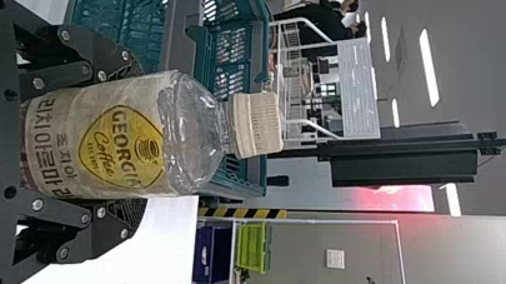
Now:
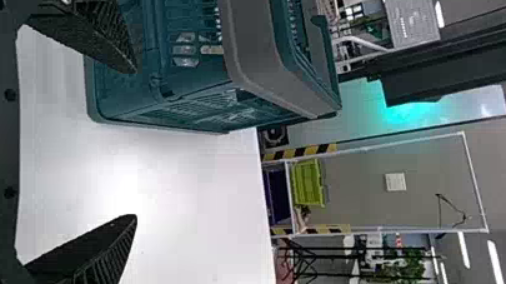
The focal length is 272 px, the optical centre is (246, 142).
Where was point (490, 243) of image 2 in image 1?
out of view
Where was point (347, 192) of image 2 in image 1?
[289, 261]
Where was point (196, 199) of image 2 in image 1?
[116, 256]
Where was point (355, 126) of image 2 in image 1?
[306, 198]
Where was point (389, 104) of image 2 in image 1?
[335, 185]
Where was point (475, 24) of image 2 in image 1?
[408, 132]
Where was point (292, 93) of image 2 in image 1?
[208, 185]
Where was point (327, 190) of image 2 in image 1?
[270, 257]
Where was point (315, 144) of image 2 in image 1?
[267, 208]
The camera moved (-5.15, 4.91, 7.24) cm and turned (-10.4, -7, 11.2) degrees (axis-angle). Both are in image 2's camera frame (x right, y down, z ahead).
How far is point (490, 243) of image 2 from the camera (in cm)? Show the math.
Match in image 1: out of view, so can't triangulate
Depth by eye: about 373.5 cm
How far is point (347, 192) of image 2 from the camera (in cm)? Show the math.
Match in image 1: (289, 261)
Lens distortion: small
Corrected for the turn = (289, 261) rotated by (10.4, 7, -11.2) degrees = (338, 196)
Shift in x = 338 - 347 = -9 px, too small to triangulate
Depth by eye: about 210.3 cm
